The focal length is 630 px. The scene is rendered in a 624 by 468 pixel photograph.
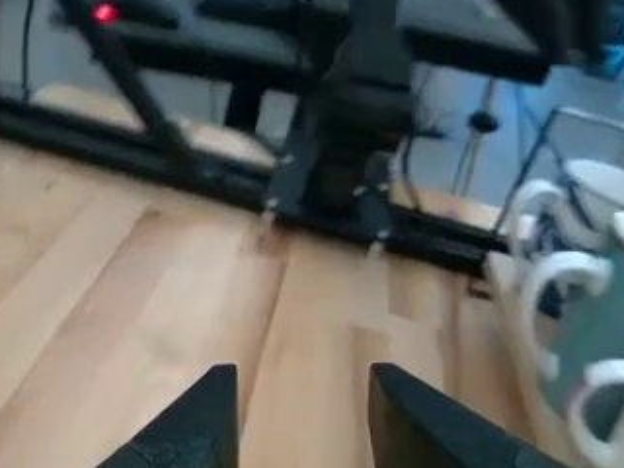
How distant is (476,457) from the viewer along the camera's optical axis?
0.235ft

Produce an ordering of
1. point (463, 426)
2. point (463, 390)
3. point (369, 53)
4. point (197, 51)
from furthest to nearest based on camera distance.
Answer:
point (197, 51) > point (369, 53) > point (463, 390) > point (463, 426)

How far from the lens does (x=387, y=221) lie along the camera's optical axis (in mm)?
621

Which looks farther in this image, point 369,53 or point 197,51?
point 197,51

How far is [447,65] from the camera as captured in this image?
3.310ft

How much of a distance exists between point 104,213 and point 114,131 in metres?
0.13

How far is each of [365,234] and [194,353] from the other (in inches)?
9.18

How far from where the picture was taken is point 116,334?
426 millimetres

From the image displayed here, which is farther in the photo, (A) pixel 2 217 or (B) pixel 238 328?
(A) pixel 2 217

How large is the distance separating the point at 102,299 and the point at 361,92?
0.900ft

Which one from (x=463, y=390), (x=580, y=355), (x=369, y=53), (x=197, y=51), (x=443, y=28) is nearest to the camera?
(x=580, y=355)

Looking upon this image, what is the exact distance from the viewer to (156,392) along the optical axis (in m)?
0.39

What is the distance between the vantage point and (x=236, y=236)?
57.6 cm

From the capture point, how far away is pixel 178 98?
0.90m

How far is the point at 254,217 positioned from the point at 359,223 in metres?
0.10

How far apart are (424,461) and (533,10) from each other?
1.064ft

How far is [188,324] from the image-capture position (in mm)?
455

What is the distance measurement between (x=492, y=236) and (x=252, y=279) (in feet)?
0.90

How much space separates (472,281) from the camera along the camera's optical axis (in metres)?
0.62

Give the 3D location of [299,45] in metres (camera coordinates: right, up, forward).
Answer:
(-0.021, 0.268, 0.924)

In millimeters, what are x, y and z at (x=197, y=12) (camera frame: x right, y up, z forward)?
(-171, 327, 944)

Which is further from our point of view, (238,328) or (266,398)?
(238,328)

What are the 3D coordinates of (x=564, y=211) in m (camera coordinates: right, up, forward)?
(0.179, 0.015, 0.470)
